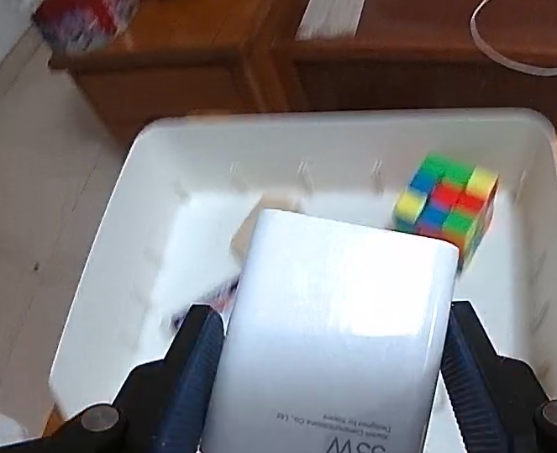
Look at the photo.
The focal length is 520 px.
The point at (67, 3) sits 89.0 cm from the camera.
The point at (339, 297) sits 10.1 cm from the camera.
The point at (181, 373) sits 9.2 cm from the camera.
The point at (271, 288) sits 10.3 cm from the camera.
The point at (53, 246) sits 140.3 cm from the camera.
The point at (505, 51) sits 85.0 cm from the camera.
